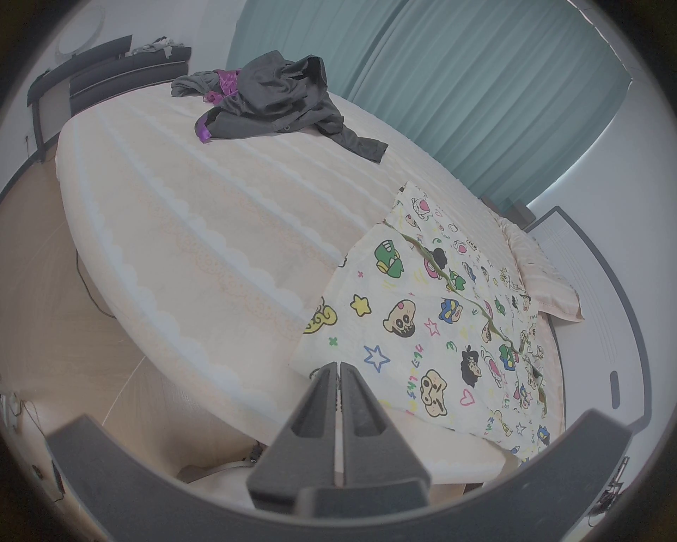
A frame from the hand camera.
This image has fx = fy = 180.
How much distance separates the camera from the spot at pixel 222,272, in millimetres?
~134 mm
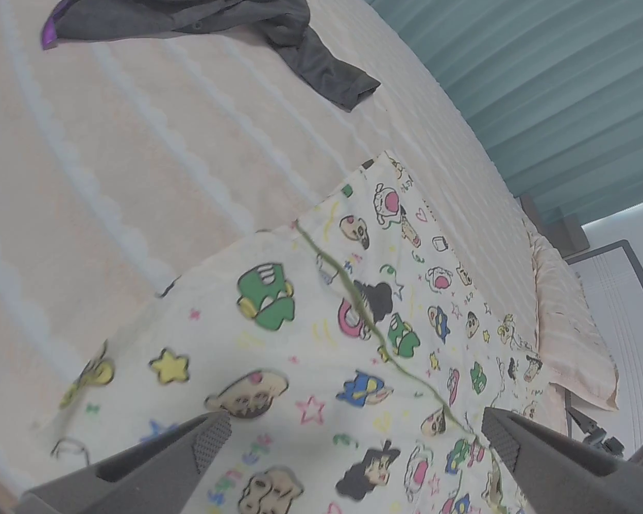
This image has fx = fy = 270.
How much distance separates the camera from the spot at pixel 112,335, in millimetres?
~130 mm
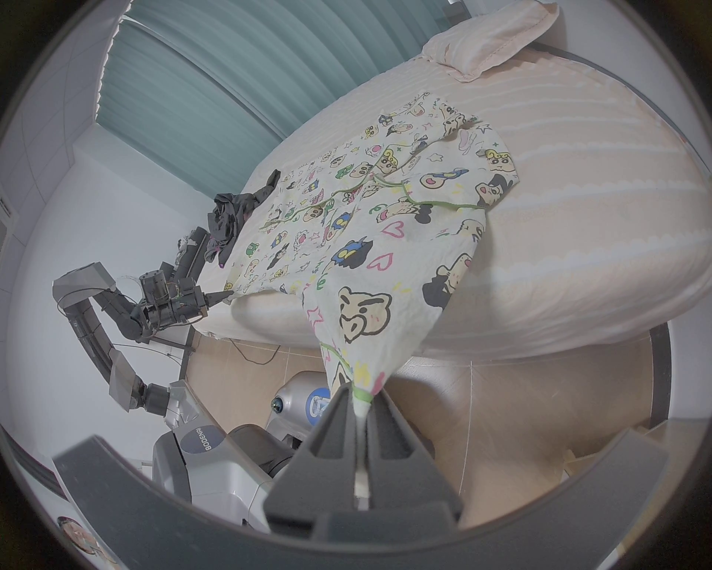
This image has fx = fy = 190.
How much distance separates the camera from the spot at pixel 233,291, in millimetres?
~444 mm
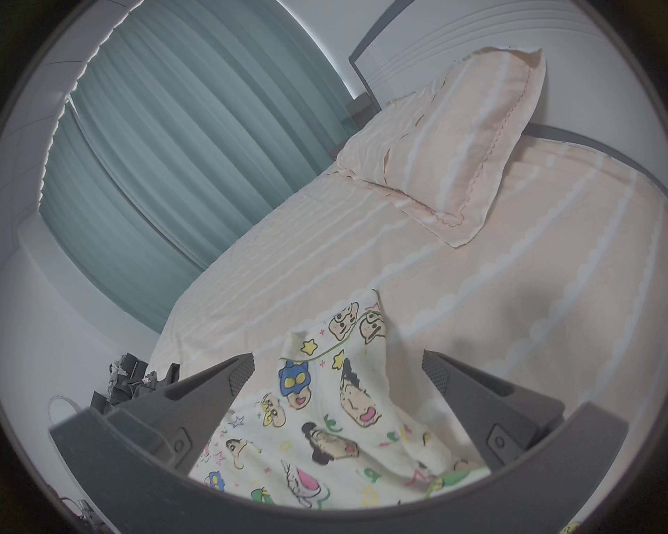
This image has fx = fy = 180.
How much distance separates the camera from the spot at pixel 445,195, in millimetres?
~214 mm
